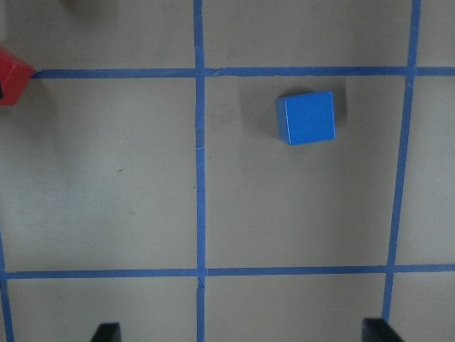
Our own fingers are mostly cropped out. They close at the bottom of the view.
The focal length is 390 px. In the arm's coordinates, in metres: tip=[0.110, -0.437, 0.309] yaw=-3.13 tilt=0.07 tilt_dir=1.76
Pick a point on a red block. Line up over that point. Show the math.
Red block: at (14, 72)
Spot straight below the gripper: (217, 193)
Gap right in the image ≈ -0.204 m
Gap up in the image ≈ 0.138 m
Image right, in the arm's axes = (cos(yaw), sin(yaw)) = (cos(-3.13), sin(-3.13)) = (-1.000, -0.012)
Image up, in the arm's axes = (-sin(yaw), cos(yaw)) = (0.012, -1.000)
Move = gap right × image right + gap up × image up = -0.204 × (-1.000, -0.012) + 0.138 × (0.012, -1.000) = (0.206, -0.136) m
Goal = tip + move = (0.110, -0.437) + (0.206, -0.136) = (0.316, -0.573) m
Distance to move = √(0.206² + (-0.136)²) = 0.247 m
Lined up before the move (within 0.02 m)? 0.247 ≥ 0.02, so no
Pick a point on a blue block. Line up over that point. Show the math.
Blue block: at (305, 114)
Spot straight below the gripper: (217, 193)
Gap right in the image ≈ 0.090 m
Gap up in the image ≈ 0.091 m
Image right, in the arm's axes = (cos(yaw), sin(yaw)) = (cos(-3.13), sin(-3.13)) = (-1.000, -0.012)
Image up, in the arm's axes = (-sin(yaw), cos(yaw)) = (0.012, -1.000)
Move = gap right × image right + gap up × image up = 0.090 × (-1.000, -0.012) + 0.091 × (0.012, -1.000) = (-0.089, -0.092) m
Goal = tip + move = (0.110, -0.437) + (-0.089, -0.092) = (0.021, -0.529) m
Distance to move = √((-0.089)² + (-0.092)²) = 0.128 m
Lined up before the move (within 0.02 m)? 0.128 ≥ 0.02, so no
